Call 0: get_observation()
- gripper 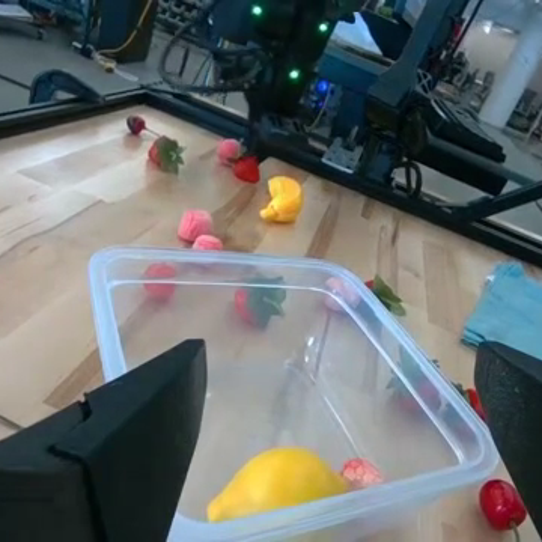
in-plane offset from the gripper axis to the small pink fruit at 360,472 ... 21 mm to the right and 127 mm down
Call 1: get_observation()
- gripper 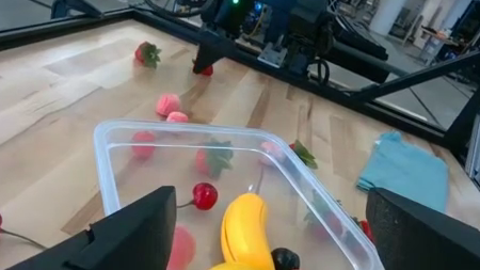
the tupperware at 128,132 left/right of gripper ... Left
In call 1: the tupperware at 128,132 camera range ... 264 mm
